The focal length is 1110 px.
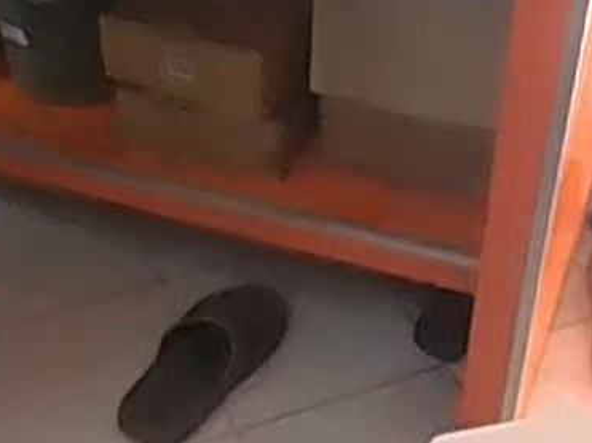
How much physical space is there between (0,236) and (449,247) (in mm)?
619

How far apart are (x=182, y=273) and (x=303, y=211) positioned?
201 millimetres

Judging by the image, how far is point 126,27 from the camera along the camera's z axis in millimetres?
1328

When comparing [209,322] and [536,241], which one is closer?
[536,241]

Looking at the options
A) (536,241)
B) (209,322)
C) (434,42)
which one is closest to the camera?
(536,241)

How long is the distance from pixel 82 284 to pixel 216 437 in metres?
0.28

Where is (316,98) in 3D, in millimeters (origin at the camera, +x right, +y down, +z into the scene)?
(24, -146, 1316)

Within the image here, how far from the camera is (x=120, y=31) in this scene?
1335 millimetres

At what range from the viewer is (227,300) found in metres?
1.42

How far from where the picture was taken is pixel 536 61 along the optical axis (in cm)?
98.3

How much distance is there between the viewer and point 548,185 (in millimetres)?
1054

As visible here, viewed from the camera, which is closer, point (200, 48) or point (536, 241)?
point (536, 241)

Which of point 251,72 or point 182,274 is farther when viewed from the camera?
point 182,274

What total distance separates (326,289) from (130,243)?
283 millimetres

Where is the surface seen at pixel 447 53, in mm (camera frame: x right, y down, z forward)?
(167, -187, 1252)

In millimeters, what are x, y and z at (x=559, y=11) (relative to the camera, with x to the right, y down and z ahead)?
(219, -176, 949)

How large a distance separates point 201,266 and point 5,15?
419 millimetres

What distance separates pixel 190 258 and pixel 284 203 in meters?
0.18

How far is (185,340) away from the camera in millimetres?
1394

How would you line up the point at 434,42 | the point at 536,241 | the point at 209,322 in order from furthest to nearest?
the point at 209,322 → the point at 434,42 → the point at 536,241

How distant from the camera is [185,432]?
4.425 ft

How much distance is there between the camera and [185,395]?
136.4 cm

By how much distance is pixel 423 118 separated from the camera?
1.29m
